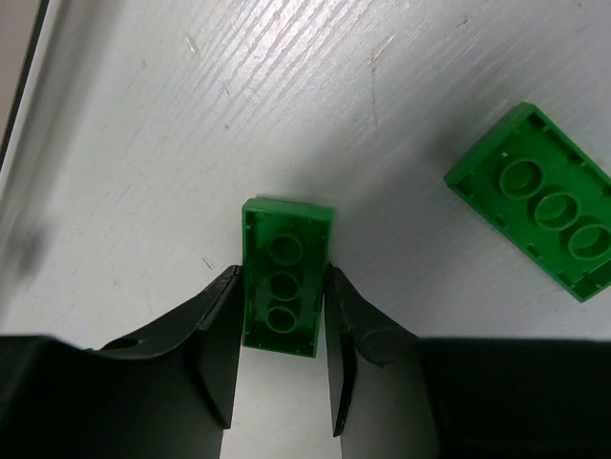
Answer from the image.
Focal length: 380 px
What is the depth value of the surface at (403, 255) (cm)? 14.3 centimeters
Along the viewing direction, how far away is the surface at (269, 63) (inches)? 4.8 inches
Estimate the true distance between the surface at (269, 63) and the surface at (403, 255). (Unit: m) 0.084 meters
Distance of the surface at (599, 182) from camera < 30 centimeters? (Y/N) Y
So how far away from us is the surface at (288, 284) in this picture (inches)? 5.7 inches
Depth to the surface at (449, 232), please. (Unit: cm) 13.6 centimeters
